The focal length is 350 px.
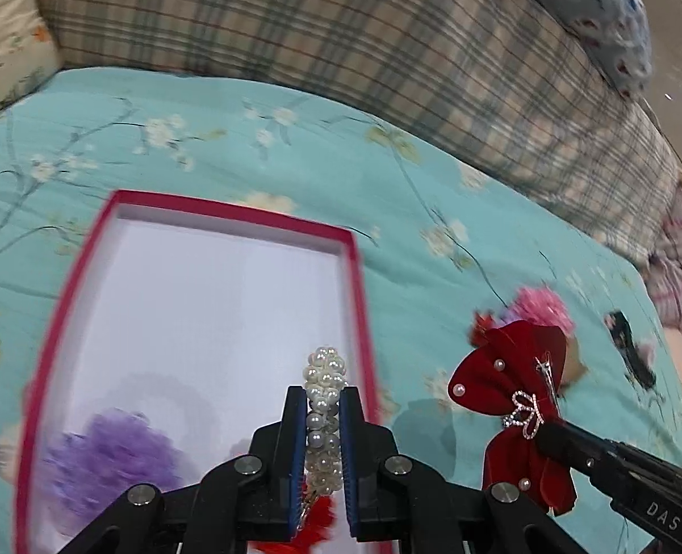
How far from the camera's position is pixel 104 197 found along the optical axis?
25.1 centimetres

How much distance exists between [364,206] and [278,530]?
325 millimetres

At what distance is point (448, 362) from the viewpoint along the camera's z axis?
0.303 meters

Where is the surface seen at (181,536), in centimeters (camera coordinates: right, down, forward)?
(-3.6, 5.8, 5.7)

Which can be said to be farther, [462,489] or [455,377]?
[455,377]

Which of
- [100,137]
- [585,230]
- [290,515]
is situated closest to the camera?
[290,515]

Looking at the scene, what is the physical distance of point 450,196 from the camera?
1.392 ft

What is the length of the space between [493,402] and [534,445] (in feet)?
0.124

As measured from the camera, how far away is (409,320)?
0.313m

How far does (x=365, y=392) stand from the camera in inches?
8.83

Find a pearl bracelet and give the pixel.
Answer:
(321,383)

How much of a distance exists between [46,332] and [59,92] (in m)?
0.317

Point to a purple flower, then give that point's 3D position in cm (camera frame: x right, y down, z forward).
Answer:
(111, 457), at (-11.5, 8.9, 13.1)

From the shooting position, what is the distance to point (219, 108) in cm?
34.1

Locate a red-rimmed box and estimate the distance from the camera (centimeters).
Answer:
(355, 287), 27.6 centimeters

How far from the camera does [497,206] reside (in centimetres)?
46.3

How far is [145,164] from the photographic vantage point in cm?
27.9

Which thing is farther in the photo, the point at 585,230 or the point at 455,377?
the point at 585,230

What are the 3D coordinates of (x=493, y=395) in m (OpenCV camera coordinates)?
(0.093, 0.069, 0.189)

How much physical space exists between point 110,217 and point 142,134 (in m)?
0.111
